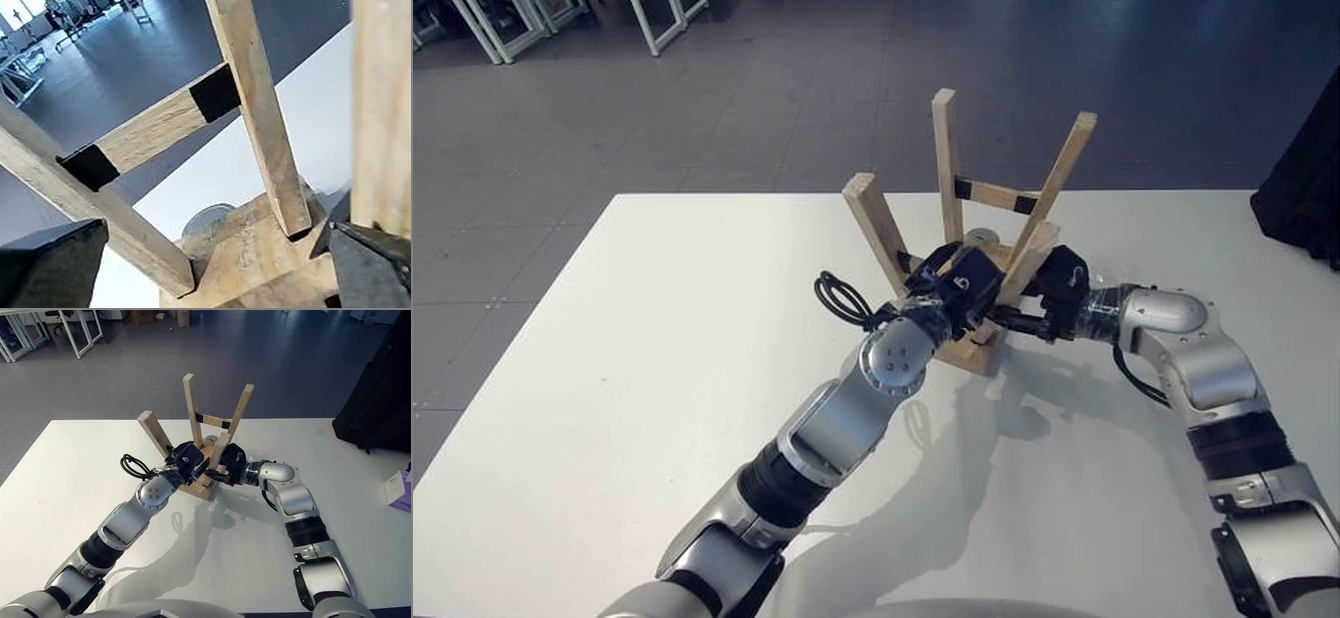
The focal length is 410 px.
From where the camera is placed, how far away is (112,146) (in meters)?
0.230

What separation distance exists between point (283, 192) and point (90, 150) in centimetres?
11.3

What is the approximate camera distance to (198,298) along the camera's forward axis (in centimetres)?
27.6

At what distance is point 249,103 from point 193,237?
0.154 meters

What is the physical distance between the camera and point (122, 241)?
0.814 ft

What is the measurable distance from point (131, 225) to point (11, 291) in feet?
0.645

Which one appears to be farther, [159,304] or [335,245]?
[159,304]

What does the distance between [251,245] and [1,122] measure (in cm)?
17.1

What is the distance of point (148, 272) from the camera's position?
265mm

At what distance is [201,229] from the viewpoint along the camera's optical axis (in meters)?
0.337

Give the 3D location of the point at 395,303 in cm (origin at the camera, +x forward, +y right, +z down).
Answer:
(6.2, 3.1, 2.4)

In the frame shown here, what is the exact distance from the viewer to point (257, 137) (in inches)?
8.78

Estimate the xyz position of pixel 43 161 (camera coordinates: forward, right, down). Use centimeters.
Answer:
(21.8, -8.3, 0.5)

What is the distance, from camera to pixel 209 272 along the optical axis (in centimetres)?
28.8

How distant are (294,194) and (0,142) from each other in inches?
6.31

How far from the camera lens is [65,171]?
22.9 cm

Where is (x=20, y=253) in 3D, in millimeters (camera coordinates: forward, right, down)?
(72, -32, 18)

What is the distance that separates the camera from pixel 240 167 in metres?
0.425

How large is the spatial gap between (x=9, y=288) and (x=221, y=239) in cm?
25.1
